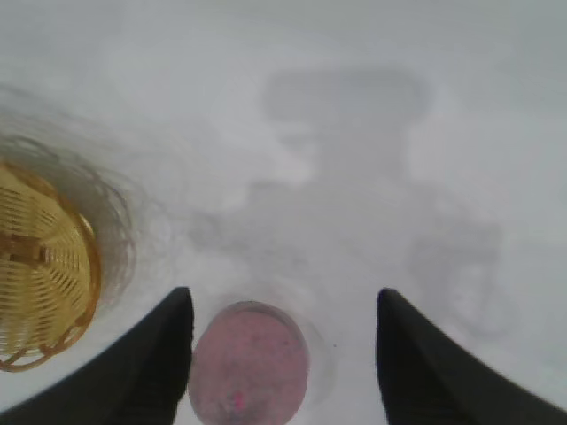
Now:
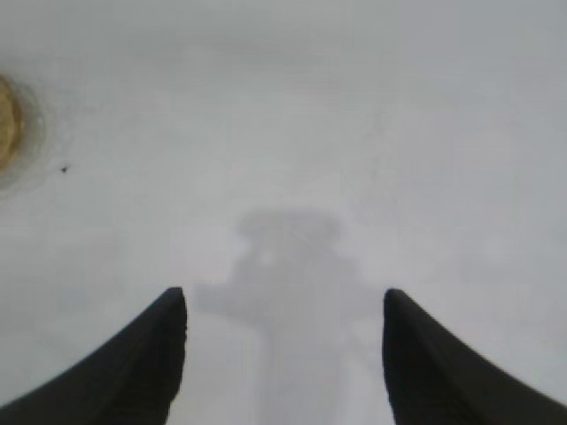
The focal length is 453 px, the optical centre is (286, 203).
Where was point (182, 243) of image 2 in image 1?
out of view
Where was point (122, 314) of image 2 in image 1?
out of view
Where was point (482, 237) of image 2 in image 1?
out of view
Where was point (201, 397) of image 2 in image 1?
out of view
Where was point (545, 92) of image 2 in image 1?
out of view
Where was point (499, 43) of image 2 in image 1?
out of view
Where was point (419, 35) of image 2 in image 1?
out of view
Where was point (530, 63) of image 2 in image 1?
out of view
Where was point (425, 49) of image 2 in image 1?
out of view
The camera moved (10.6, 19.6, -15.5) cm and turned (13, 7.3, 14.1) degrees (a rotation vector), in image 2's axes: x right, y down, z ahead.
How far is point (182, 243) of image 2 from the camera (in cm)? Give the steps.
In image 1: out of view, so can't triangulate
Depth ~ 40.3 cm
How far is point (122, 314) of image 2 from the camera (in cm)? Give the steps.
In image 1: out of view, so can't triangulate
Depth ~ 39.5 cm
